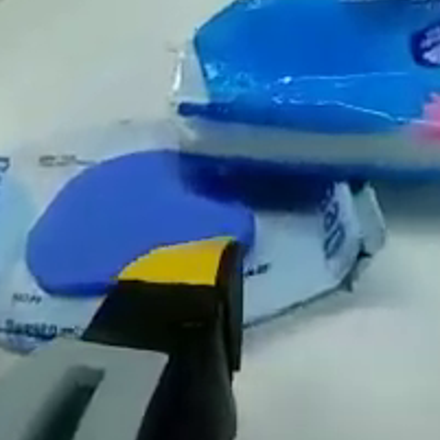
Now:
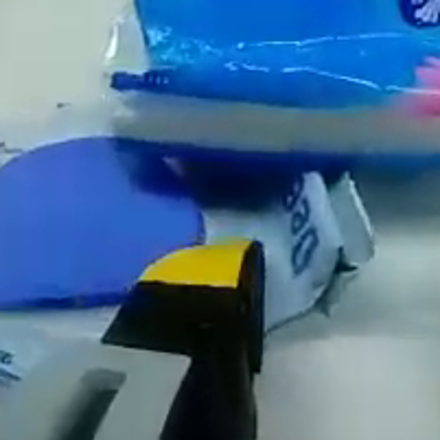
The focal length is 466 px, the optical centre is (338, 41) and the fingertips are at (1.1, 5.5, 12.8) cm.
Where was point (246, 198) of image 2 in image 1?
[286, 201]
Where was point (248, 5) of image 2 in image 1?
[288, 45]
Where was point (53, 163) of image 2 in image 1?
[121, 172]
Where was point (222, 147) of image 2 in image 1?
[269, 162]
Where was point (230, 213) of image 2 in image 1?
[272, 213]
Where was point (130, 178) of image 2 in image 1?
[186, 185]
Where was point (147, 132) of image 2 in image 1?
[210, 149]
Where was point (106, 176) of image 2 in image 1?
[167, 183]
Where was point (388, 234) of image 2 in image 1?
[400, 230]
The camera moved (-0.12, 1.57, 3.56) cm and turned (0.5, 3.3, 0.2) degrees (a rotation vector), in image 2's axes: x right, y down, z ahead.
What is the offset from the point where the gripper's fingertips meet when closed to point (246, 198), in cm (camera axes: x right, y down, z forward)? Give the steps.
Same point in image 1: (286, 201)
Lens distortion: too large to triangulate
Estimated depth ≈ 14.3 cm
Right of the camera ≈ -3.0 cm
Down from the camera ≈ 5.1 cm
From the fingertips = (right, down, depth) - fingertips = (-3.0, 5.1, 14.3) - (1.1, 5.5, 12.8) = (-4.1, -0.4, 1.5) cm
Between the fingers? no
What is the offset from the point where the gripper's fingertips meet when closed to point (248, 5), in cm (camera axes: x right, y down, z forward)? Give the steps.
Same point in image 1: (288, 45)
Lens distortion: small
With the camera's turn undone = (288, 45) rotated by (-0.5, -3.3, -0.2) degrees = (261, 49)
Parallax in y = 49 - 5 = 44 px
Pixels from centre = 49 - 41 = 8 px
Depth = (focal length · move down - pixels from centre · move ahead) / parallax = (466 · 1.57 - 8 · 3.56) / 44 = (731.62 - 28.48) / 44 = 703.14 / 44 = 16.0 cm
Right of the camera = (x - centre x) · depth / focal length = (248 - 338) · 16.0 / 466 = -3.1 cm
Down from the camera = (y - centre y) · depth / focal length = (5 - 41) · 16.0 / 466 = -1.2 cm
From the fingertips = (right, down, depth) - fingertips = (-3.1, -1.2, 16.0) - (1.1, 5.5, 12.8) = (-4.2, -6.7, 3.2) cm
Between the fingers? no
